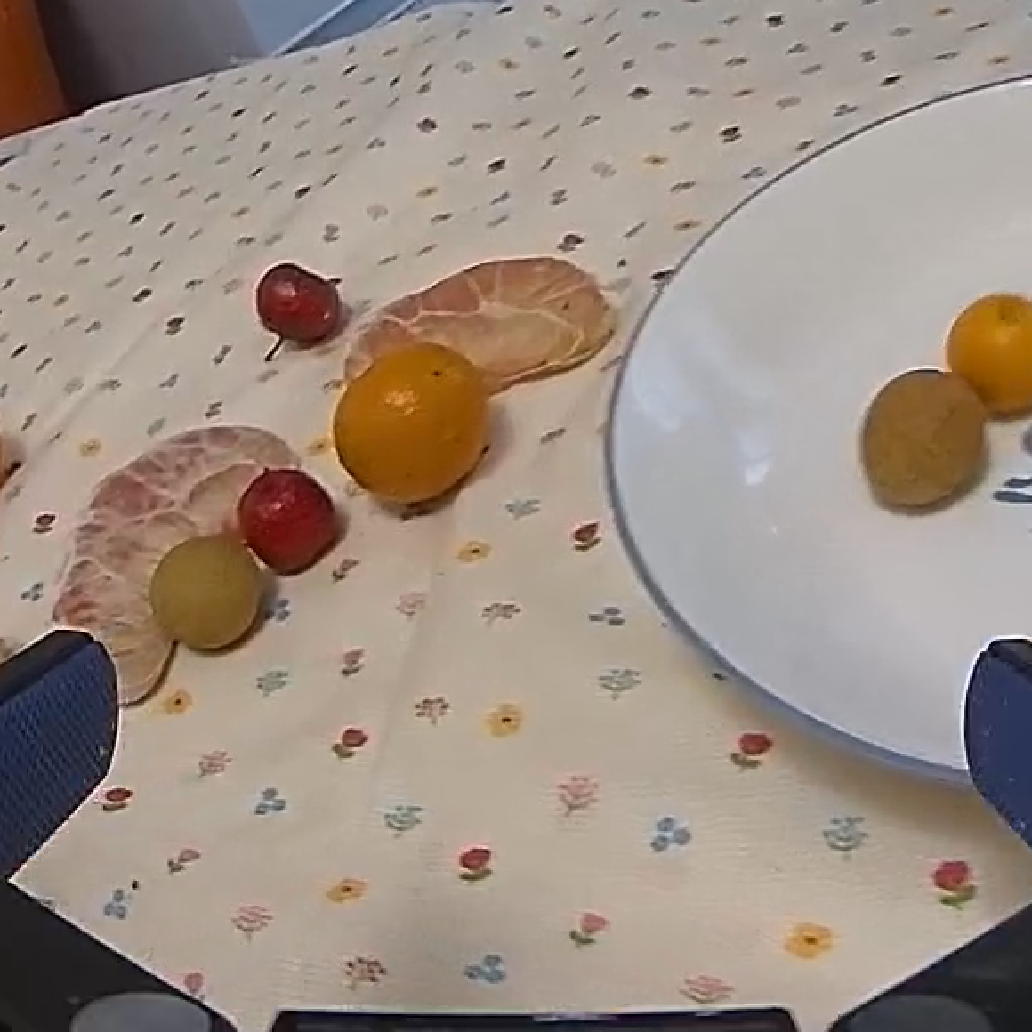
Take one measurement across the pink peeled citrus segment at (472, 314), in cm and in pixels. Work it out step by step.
Actual span ~ 3.4 cm
Edges: (460, 271), (494, 389)
Apparent span = sqrt((494 - 460)**2 + (389 - 271)**2) = 123 px
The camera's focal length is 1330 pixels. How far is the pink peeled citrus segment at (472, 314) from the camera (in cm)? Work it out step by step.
Depth = focal length * actual span / apparent span = 1330 * 3.4 / 123 = 36.8 cm
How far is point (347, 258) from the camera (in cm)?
44.1
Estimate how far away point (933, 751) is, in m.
0.185
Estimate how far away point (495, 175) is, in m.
0.454
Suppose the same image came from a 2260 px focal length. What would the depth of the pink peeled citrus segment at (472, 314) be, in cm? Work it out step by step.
Depth = focal length * actual span / apparent span = 2260 * 3.4 / 123 = 62.5 cm
